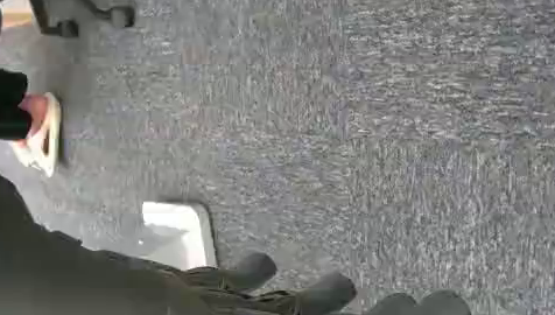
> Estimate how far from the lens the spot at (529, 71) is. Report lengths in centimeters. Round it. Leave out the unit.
63
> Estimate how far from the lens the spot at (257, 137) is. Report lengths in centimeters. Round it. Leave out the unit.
105
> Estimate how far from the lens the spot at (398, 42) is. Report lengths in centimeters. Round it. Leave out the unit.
77
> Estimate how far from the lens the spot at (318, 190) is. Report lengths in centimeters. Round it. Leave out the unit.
94
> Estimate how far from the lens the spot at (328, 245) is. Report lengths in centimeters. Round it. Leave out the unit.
95
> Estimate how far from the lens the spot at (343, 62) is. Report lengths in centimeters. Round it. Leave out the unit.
85
